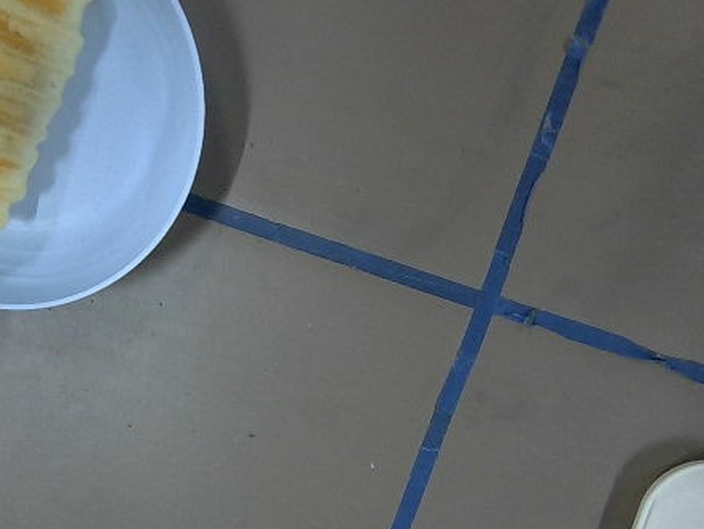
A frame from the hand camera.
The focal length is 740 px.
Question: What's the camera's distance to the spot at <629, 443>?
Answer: Roughly 0.385 m from the viewpoint.

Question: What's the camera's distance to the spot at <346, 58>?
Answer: Roughly 0.371 m from the viewpoint.

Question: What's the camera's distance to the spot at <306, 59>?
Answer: Roughly 0.372 m from the viewpoint.

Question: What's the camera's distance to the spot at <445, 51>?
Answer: Roughly 0.369 m from the viewpoint.

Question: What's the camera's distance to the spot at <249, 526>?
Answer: Roughly 0.397 m from the viewpoint.

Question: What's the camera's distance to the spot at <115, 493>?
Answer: Roughly 0.398 m from the viewpoint.

